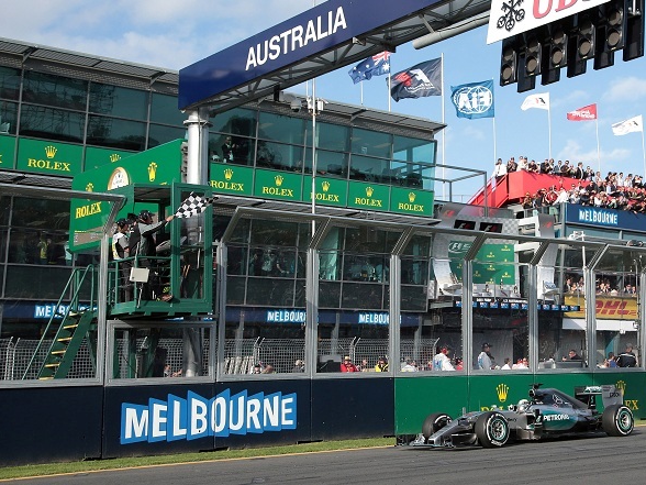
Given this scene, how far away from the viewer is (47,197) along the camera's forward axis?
14.2 m

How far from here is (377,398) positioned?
58.3 feet

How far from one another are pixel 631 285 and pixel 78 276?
13276mm

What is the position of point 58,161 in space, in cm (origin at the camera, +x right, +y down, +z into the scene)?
(-820, -252, 2924)

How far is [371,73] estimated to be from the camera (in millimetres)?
36021

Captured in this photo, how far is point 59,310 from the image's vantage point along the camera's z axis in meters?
14.5

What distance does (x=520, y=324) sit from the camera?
65.6 ft

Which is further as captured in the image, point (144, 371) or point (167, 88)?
point (167, 88)

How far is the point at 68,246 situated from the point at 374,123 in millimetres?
23650

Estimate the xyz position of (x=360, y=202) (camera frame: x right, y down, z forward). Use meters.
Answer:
(1.47, -1.53, 36.40)

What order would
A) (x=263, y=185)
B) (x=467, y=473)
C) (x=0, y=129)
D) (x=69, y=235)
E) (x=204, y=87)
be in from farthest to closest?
(x=263, y=185) > (x=0, y=129) > (x=204, y=87) > (x=69, y=235) > (x=467, y=473)

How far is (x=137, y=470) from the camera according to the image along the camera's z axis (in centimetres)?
1330

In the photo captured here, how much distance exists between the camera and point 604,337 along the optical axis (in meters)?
21.5

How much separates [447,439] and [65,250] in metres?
6.74

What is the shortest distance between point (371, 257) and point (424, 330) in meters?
1.97

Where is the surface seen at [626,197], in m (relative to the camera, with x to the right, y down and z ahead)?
(13.90, -2.06, 42.92)

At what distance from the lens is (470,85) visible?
3737 centimetres

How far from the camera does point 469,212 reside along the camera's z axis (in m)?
39.4

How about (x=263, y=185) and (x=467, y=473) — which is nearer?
(x=467, y=473)

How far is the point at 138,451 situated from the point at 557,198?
28707 millimetres

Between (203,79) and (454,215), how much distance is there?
20.9m

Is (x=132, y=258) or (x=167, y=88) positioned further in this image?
(x=167, y=88)

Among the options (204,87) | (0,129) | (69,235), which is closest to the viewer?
(69,235)
